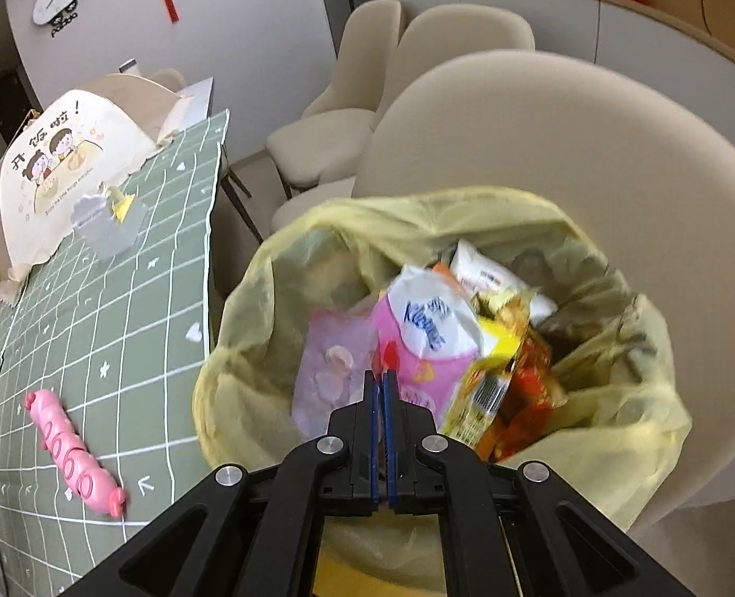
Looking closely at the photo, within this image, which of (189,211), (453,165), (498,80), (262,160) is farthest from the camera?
(262,160)

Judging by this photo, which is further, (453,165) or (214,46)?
(214,46)

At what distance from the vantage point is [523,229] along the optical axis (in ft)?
0.612

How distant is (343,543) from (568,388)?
0.477 feet

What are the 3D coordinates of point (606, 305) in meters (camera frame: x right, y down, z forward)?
(0.134, 0.004, 0.145)

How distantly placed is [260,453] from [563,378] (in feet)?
0.534

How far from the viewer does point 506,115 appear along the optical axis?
0.549 feet

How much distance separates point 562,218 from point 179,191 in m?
0.378

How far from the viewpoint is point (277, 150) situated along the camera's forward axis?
42.08 inches

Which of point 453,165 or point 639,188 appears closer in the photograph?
point 639,188

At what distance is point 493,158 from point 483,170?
11mm

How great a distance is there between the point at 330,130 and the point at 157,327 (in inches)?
41.18

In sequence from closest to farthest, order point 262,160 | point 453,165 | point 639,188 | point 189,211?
1. point 639,188
2. point 453,165
3. point 189,211
4. point 262,160

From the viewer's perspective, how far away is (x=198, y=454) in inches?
5.77

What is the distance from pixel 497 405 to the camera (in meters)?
0.149

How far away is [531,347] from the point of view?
0.530 ft

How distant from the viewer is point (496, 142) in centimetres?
18.0

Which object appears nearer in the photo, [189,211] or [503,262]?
[503,262]

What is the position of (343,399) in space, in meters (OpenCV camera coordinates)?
(-0.011, 0.046, 0.143)

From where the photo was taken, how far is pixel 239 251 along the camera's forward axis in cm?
137.7

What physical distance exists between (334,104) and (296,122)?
17.1cm

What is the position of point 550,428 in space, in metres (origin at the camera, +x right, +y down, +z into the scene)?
(0.094, 0.067, 0.138)

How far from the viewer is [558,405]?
0.135 meters
